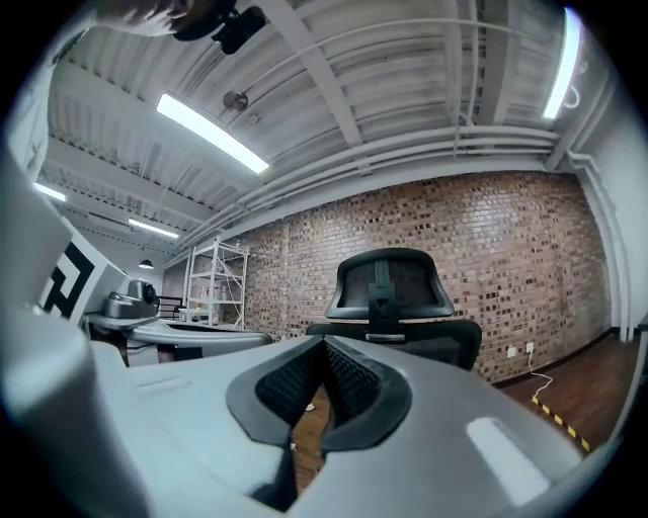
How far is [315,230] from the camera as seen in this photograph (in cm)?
201.4

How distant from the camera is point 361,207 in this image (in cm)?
178.2

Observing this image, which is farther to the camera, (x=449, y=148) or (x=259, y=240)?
(x=259, y=240)

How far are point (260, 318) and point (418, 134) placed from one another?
3.02 metres

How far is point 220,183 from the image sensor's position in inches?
86.30

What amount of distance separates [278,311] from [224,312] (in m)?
1.49

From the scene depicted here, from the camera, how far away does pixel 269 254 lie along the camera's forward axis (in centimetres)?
230.3

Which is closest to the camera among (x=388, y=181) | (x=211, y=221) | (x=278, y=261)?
(x=388, y=181)

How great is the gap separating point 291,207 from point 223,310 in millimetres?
2359

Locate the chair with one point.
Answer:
[396, 303]

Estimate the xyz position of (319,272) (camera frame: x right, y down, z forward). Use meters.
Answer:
(-0.086, 0.159, 1.843)

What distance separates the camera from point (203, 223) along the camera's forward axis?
2750 mm

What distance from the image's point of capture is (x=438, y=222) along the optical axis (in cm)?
135.0

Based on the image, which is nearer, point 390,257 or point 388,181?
point 390,257

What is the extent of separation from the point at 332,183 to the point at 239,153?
1283 millimetres

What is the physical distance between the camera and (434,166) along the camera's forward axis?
1445 millimetres

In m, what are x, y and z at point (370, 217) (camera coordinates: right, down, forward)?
(0.508, -0.499, 1.710)

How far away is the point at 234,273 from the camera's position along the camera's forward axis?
8.619 feet
